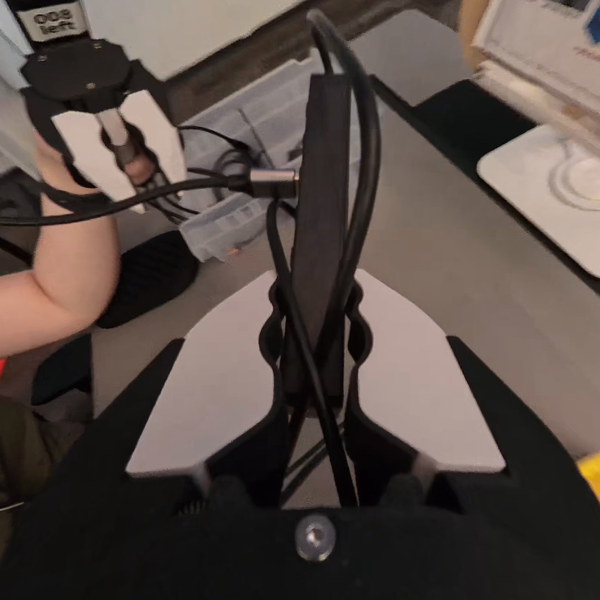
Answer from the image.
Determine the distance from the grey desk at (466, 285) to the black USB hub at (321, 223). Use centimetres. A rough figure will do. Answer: 30
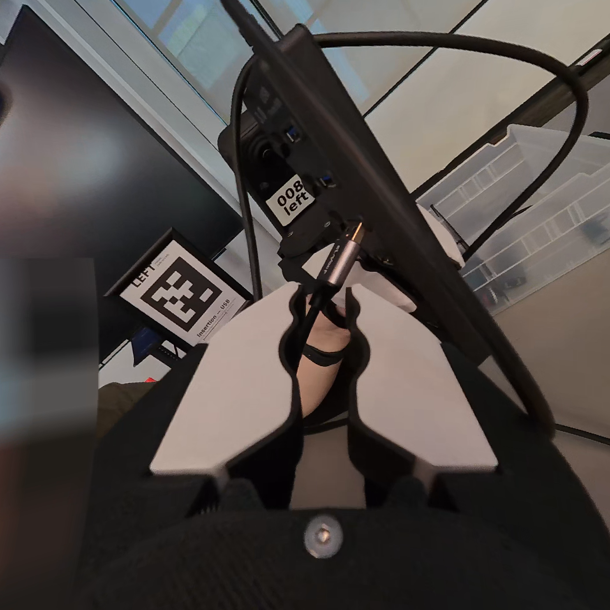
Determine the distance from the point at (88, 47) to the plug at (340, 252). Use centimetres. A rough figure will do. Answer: 284
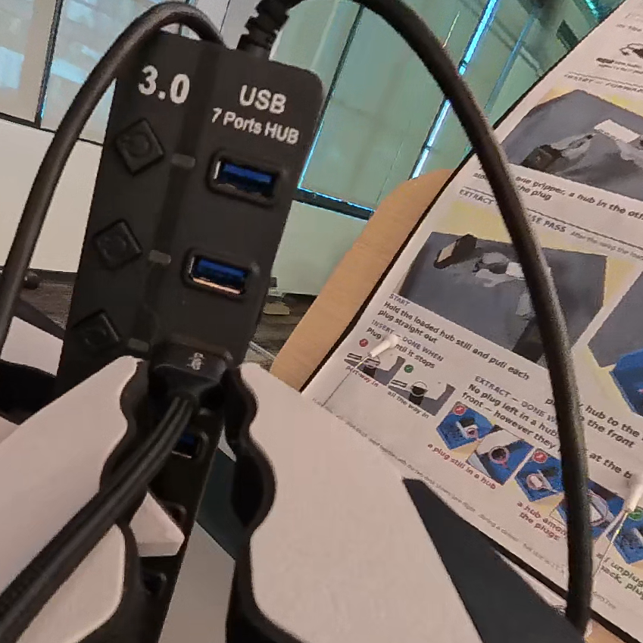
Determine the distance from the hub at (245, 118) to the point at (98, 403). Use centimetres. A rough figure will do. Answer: 7
